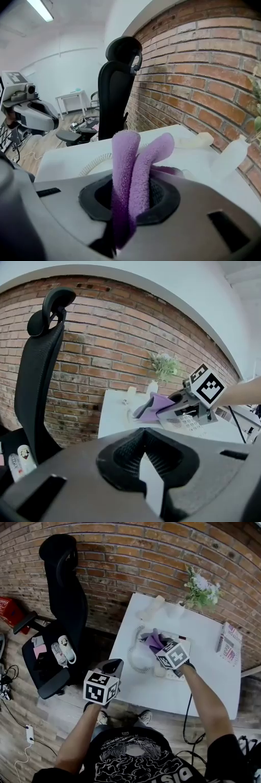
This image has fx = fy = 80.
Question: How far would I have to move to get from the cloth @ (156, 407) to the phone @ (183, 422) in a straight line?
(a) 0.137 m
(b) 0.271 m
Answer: a

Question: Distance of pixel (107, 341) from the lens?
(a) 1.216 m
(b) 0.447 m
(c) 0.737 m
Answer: b

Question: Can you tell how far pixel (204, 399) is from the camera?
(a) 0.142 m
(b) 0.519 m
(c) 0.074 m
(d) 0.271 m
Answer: a

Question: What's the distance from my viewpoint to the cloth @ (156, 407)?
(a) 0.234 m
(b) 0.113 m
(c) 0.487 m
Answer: a

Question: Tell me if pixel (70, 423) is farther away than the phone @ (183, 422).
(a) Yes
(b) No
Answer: a

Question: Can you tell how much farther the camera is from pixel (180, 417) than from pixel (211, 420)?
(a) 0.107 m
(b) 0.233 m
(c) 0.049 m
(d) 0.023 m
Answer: a

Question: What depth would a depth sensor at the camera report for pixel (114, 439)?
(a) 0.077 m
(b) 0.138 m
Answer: a

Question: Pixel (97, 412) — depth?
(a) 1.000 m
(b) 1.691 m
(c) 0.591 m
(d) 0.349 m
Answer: c

